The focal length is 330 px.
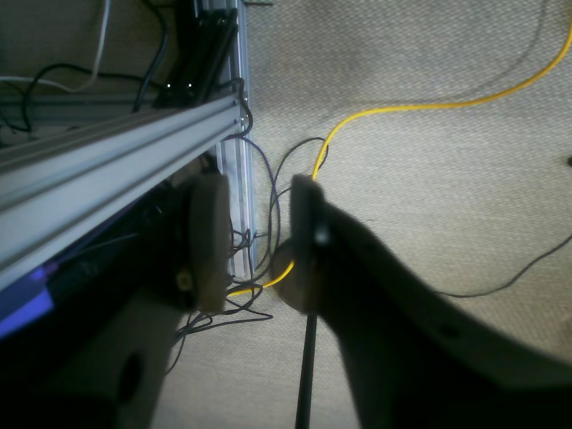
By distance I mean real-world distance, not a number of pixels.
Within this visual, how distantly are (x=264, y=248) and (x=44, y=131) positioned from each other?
55.1 cm

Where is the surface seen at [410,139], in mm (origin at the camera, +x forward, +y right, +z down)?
(687, 249, -153)

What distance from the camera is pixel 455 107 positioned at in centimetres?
65.3

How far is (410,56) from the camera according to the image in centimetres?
62.7

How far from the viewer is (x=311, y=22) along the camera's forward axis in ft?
2.022

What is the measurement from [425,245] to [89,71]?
81.1cm

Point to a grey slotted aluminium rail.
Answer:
[55, 172]

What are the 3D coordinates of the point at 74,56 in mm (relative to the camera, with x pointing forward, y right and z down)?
(608, -418, -313)

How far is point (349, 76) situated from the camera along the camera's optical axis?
649 mm

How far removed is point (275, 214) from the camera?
75.5 cm

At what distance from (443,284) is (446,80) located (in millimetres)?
466

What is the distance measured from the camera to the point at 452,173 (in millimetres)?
706

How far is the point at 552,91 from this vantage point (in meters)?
0.627

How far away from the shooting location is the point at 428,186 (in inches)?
28.45

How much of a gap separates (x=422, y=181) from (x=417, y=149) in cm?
7.2
